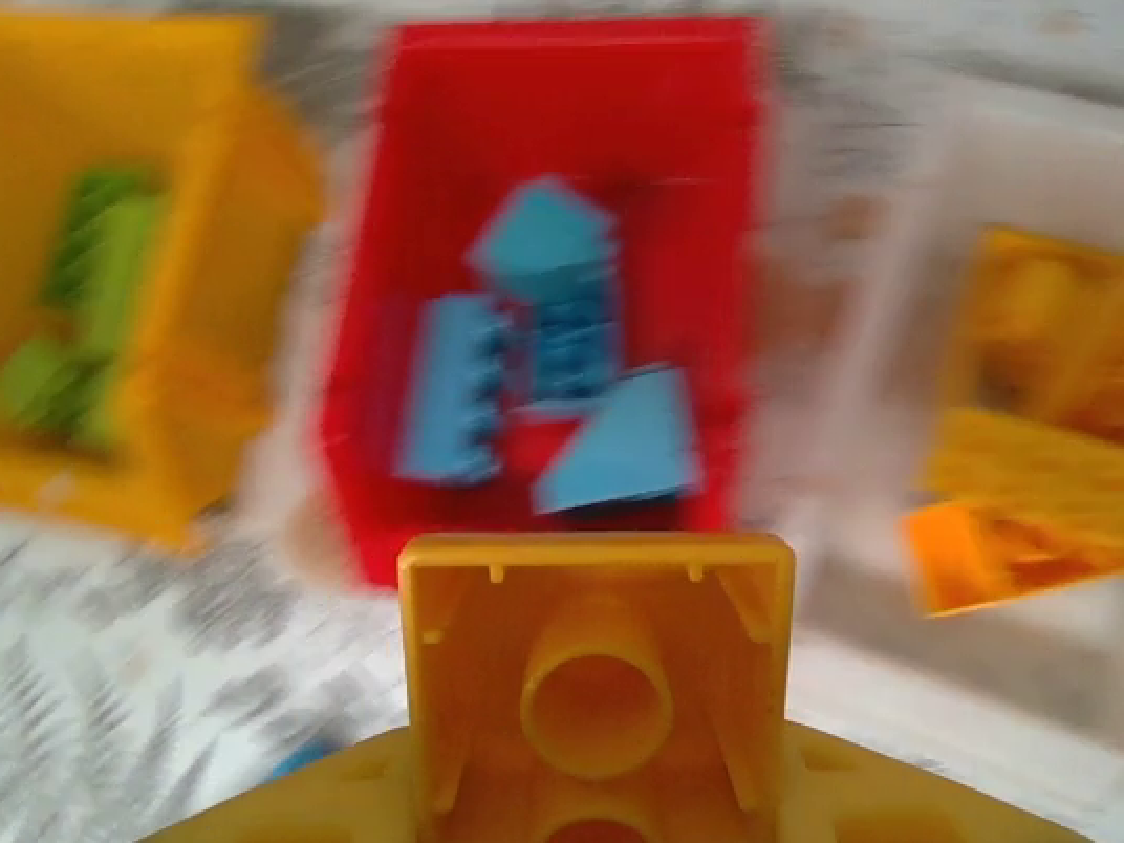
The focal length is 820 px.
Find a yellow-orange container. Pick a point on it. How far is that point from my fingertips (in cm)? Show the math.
Where the fingertips would meet: at (591, 768), depth ≈ 9.3 cm
Yellow-orange container: at (51, 95), depth ≈ 31.7 cm
Forward = object depth − fingertip depth = 31.7 − 9.3 = 22.4 cm
Right of the fingertips ≈ -20.9 cm
Down from the fingertips ≈ -17.7 cm
Straight-line distance = √(forward² + right² + down²) = √(22.4² + (-20.9)² + (-17.7)²) = 35.4 cm
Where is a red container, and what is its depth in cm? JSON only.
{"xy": [638, 110], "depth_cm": 26.8}
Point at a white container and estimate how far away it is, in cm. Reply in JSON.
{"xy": [1093, 688], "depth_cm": 25.3}
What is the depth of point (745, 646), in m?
0.07
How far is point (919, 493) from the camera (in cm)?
27.6
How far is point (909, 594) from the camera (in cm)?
27.0
